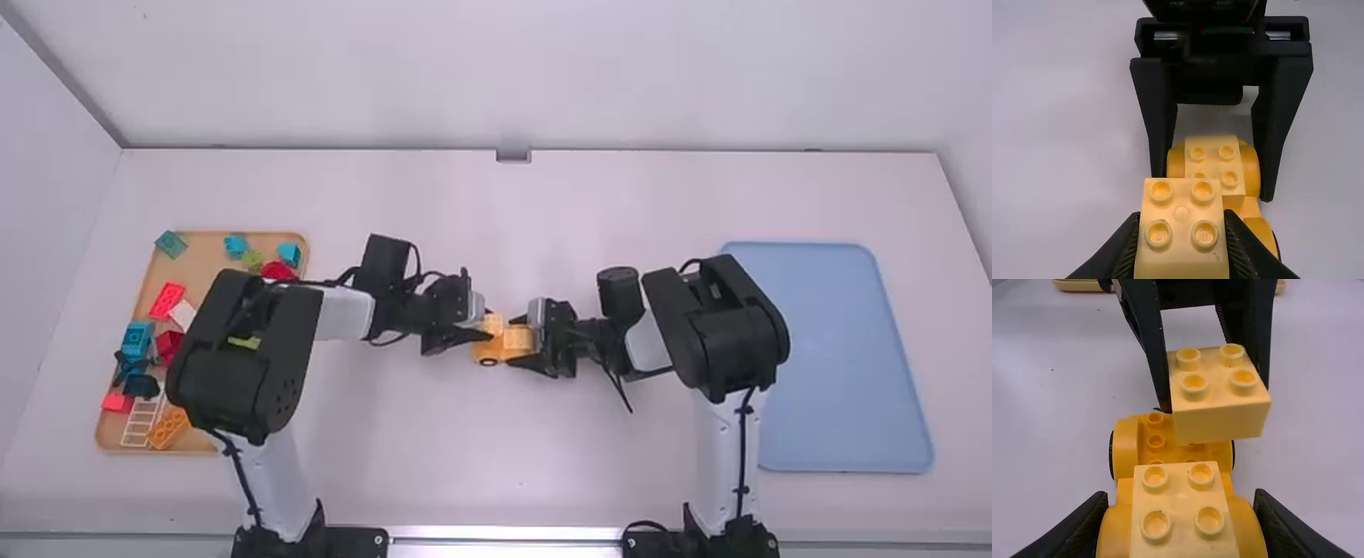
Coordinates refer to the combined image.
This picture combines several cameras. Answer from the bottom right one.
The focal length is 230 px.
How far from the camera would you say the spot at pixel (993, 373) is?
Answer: 7.5 inches.
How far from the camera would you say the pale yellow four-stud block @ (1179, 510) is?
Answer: 2.8 inches.
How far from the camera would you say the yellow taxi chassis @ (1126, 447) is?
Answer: 3.9 inches.
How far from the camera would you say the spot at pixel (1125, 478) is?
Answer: 3.9 inches.
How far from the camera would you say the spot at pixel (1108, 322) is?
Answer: 10.5 inches.
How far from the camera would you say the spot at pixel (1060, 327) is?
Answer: 10.1 inches.
